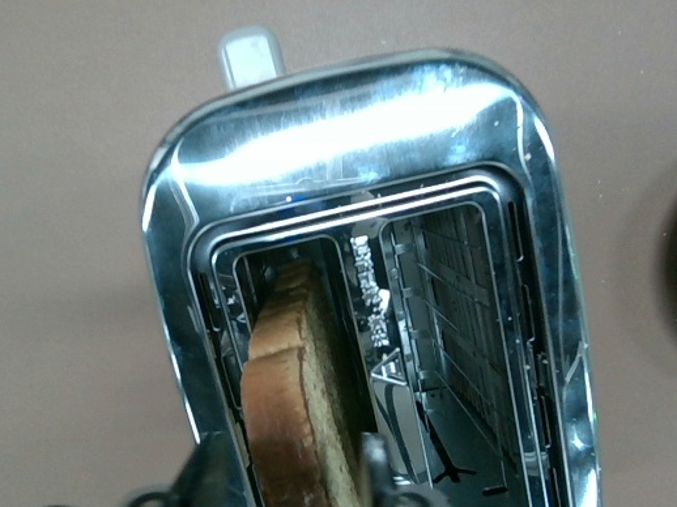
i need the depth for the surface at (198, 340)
Looks like 17.5 cm.
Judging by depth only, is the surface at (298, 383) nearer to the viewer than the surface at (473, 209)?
yep
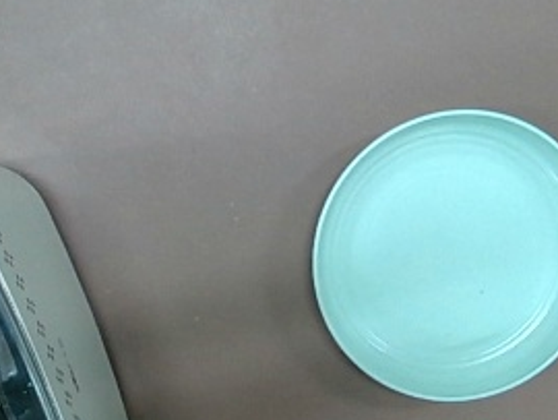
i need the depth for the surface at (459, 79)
Looks like 55.7 cm.
